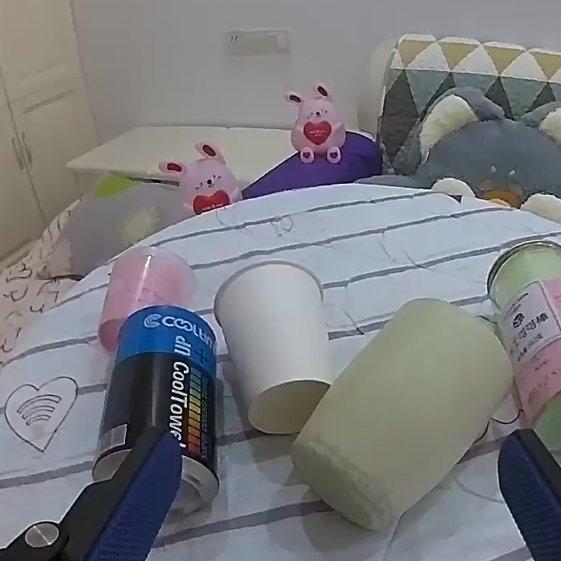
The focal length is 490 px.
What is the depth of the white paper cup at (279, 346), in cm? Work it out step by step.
True size ~ 5.9 cm
Opposite edges: (232, 362), (326, 331)
Size in the image = sqrt((326 - 232)**2 + (362 - 331)**2) = 99 px
Depth = focal length * true size / size in the image = 490 * 5.9 / 99 = 29.2 cm
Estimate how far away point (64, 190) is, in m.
1.829
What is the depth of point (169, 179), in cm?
129.2
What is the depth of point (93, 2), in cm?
148.4
